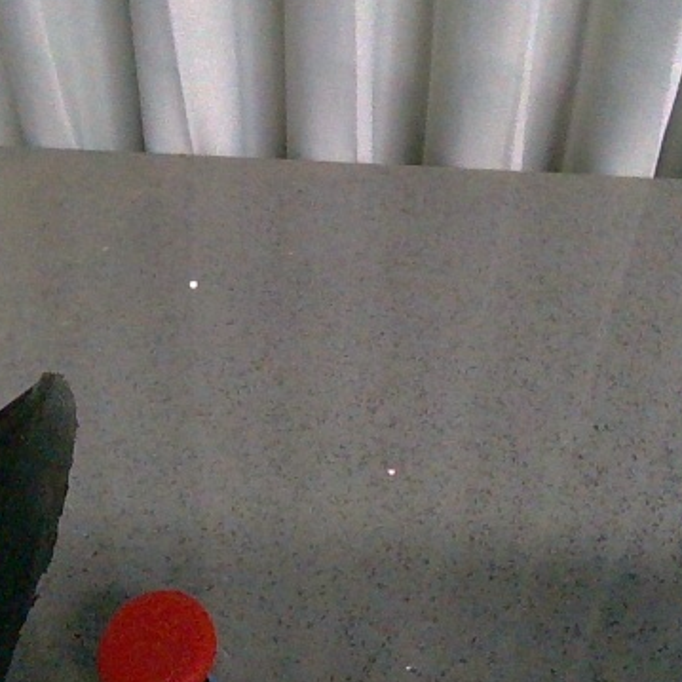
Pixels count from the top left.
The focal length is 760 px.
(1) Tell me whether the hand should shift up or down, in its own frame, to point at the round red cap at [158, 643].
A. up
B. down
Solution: B
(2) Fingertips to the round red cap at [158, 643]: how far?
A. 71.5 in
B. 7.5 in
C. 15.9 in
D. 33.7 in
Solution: B
